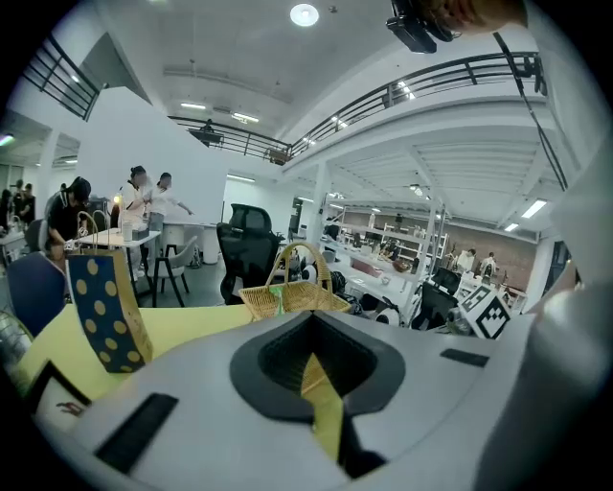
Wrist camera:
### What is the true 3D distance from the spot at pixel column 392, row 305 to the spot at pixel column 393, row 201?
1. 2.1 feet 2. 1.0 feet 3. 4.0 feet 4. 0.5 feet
3.

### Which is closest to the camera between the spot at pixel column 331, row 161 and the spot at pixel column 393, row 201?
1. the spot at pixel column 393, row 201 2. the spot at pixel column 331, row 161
1.

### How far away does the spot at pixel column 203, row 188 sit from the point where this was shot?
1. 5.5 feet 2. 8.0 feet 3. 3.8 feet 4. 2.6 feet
2.

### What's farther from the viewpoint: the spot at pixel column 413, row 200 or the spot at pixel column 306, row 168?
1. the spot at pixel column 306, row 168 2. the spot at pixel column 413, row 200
1.

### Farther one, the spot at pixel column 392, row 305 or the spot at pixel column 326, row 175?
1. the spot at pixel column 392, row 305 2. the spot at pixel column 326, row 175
2.

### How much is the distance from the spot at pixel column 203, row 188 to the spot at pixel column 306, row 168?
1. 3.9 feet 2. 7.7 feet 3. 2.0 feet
2.

